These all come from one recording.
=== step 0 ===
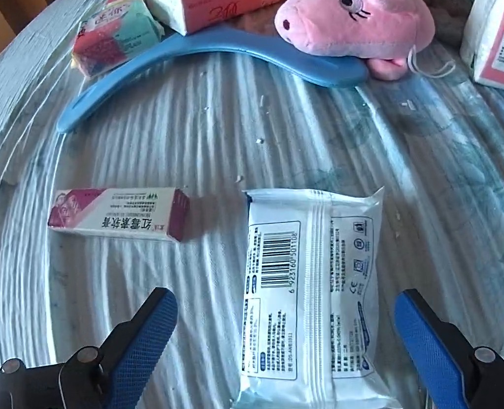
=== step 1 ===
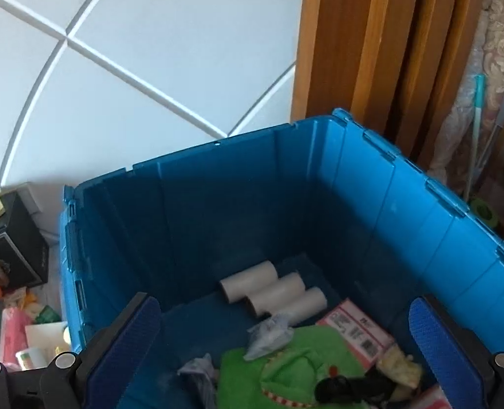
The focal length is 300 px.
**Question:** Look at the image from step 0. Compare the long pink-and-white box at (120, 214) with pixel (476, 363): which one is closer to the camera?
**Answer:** Pixel (476, 363)

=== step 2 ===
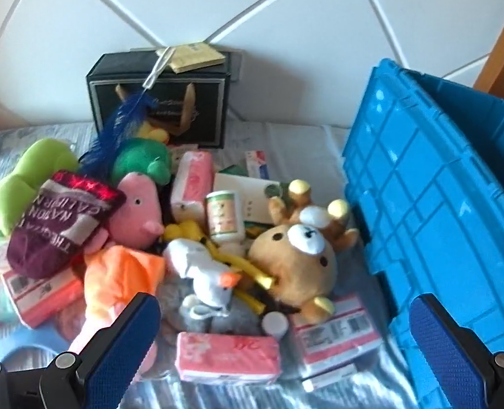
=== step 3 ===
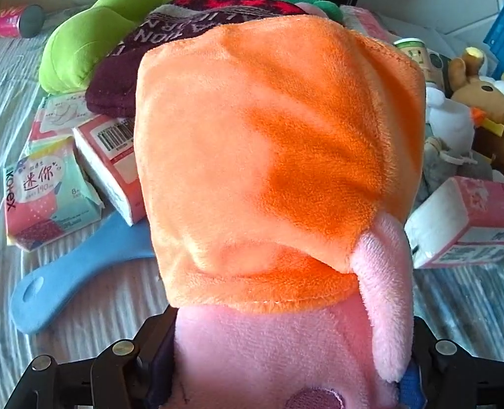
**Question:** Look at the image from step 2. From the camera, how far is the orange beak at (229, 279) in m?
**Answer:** 0.348 meters

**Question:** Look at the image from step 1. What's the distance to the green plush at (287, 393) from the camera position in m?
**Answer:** 0.325 meters

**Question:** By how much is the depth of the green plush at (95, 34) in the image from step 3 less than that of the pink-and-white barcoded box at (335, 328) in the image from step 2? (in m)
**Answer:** 0.124 meters

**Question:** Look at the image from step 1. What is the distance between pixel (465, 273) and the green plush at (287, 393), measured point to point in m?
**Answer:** 0.262 meters

